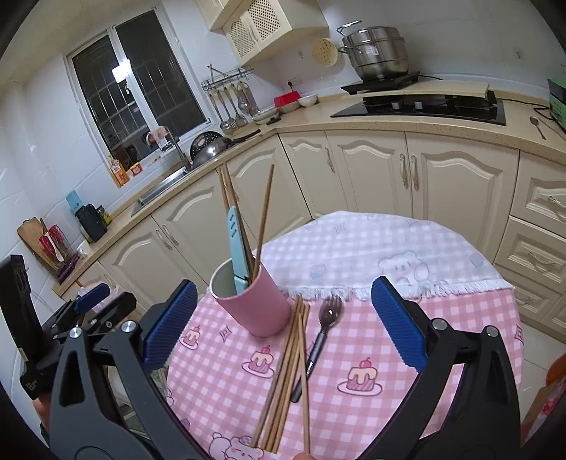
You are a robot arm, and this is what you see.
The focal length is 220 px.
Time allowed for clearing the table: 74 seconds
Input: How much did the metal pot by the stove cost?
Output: I can't tell from the photo.
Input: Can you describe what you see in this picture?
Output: I see a kitchen with cream cabinets and, in front of my gripper, a table with a patterned cloth holding a tilted cup, some thin sticks and a dark-handled utensil.
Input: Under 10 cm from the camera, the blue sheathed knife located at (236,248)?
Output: no
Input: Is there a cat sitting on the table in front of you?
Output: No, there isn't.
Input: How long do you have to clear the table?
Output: I have 74 seconds to clear the table.
